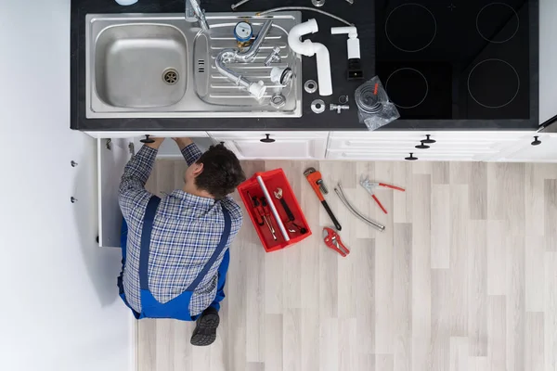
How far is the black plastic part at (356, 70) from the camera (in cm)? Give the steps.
Edges: (355, 58), (355, 79)
Actual size across the view ≈ 7.9 cm
Size in pixels = 79 − 58 = 21 px
Focal length ≈ 430 px
Distance = focal length × actual size / size in pixels = 430 × 7.9 / 21 = 161.8 cm
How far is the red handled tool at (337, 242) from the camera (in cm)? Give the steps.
Edges: (324, 226), (345, 257)
Actual size across the view ≈ 21.3 cm
Size in pixels = √((345 − 324)² + (257 − 226)²) = 37 px
Distance = focal length × actual size / size in pixels = 430 × 21.3 / 37 = 247.5 cm
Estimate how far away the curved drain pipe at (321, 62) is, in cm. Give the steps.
Edges: (298, 23), (328, 95)
Actual size across the view ≈ 27.8 cm
Size in pixels = √((328 − 298)² + (95 − 23)²) = 78 px
Distance = focal length × actual size / size in pixels = 430 × 27.8 / 78 = 153.3 cm
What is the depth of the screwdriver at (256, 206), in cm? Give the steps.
Edges: (249, 191), (261, 226)
Actual size across the view ≈ 20.6 cm
Size in pixels = √((261 − 249)² + (226 − 191)²) = 37 px
Distance = focal length × actual size / size in pixels = 430 × 20.6 / 37 = 239.4 cm
